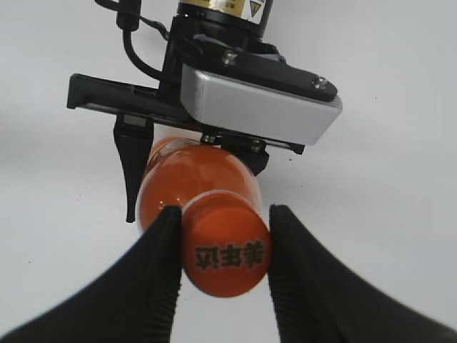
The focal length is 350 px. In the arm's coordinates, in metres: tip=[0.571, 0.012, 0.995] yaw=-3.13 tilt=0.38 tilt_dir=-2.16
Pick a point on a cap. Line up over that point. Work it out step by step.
Cap: pixel (226, 253)
Spot straight below the gripper: (226, 232)
Error right in the image ≈ -0.004 m
Error up in the image ≈ -0.002 m
Image right, in the arm's axes = (cos(yaw), sin(yaw)) = (cos(-3.13), sin(-3.13)) = (-1.000, -0.012)
Image up, in the arm's axes = (-sin(yaw), cos(yaw)) = (0.012, -1.000)
Move = error right × image right + error up × image up = -0.004 × (-1.000, -0.012) + (-0.002) × (0.012, -1.000) = (0.004, 0.002) m
Goal = tip + move = (0.571, 0.012) + (0.004, 0.002) = (0.575, 0.014) m
Distance to move = √(0.004² + 0.002²) = 0.004 m
Lined up to begin with (within 0.02 m)? 0.004 < 0.02, so yes
